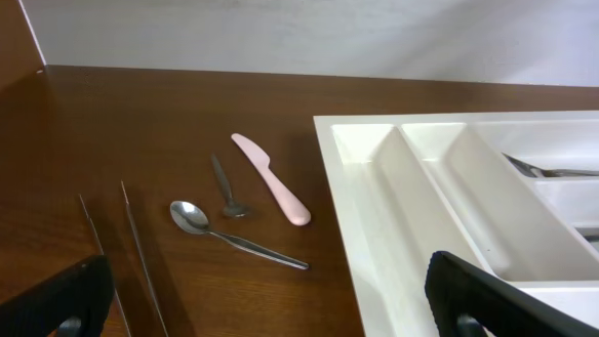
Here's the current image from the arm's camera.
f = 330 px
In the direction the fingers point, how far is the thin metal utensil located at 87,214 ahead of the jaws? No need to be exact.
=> 0.20 m or so.
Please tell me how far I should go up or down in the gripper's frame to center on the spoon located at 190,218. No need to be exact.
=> It's 0.13 m down in the gripper's frame.
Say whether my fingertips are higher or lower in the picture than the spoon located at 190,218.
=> In the picture, the fingertips appear lower than the spoon located at 190,218.
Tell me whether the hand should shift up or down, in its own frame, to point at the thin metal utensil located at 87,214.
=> The gripper should go down.
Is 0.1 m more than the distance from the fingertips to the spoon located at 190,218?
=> Nope.
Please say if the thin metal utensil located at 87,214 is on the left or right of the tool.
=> Left, judging by the image.
